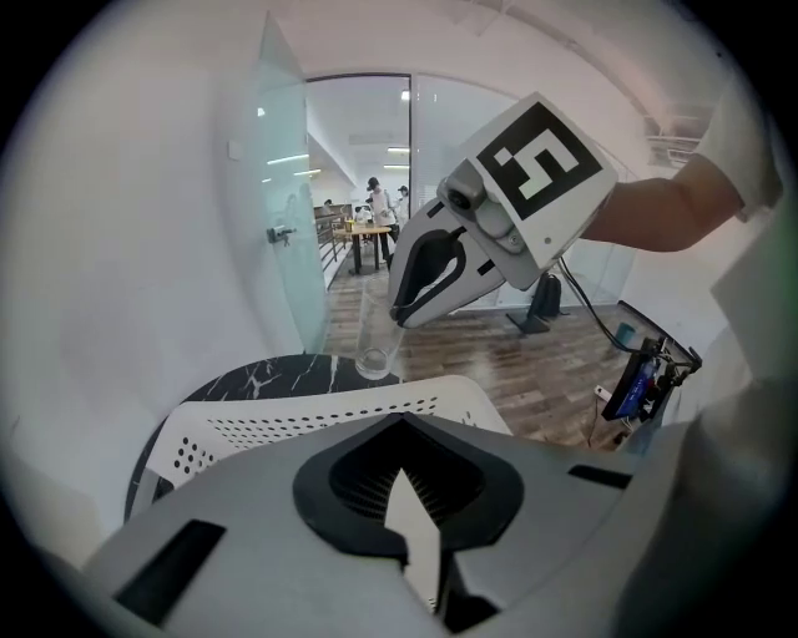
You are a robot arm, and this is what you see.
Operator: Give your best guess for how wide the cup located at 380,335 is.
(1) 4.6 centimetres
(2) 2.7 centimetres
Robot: 1
